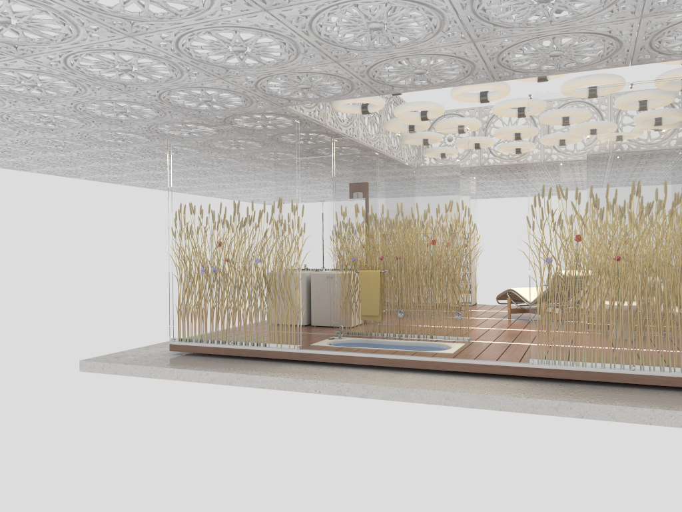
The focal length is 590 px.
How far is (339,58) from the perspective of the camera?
516 cm

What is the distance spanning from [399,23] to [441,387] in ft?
10.5

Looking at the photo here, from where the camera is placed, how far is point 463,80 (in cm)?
586

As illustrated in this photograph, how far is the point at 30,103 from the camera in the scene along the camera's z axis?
6.58 meters

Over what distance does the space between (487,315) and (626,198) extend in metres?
5.00

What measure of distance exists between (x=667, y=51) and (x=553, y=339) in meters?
2.72

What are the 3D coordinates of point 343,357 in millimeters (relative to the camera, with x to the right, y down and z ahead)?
(33, 1114, 6479)

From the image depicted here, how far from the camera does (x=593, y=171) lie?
5.46 metres

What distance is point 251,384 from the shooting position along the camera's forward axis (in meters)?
6.13

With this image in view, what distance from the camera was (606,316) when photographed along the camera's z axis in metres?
5.43

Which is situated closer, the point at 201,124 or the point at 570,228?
the point at 570,228

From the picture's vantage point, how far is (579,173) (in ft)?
18.1

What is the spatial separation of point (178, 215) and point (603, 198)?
480cm

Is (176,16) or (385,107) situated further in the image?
(385,107)

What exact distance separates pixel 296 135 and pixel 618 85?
10.8 feet

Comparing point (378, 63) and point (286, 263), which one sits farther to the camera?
point (286, 263)

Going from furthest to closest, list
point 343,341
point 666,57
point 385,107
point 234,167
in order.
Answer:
point 385,107 → point 343,341 → point 234,167 → point 666,57

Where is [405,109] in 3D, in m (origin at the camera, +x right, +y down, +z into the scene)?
(0.87, -1.98, 7.99)

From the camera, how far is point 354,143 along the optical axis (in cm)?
772

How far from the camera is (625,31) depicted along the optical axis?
463 centimetres

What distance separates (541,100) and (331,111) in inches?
131

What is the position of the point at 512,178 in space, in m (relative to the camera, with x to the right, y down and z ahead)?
(4.04, -1.83, 13.93)

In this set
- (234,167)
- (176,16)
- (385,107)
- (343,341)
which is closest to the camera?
(176,16)
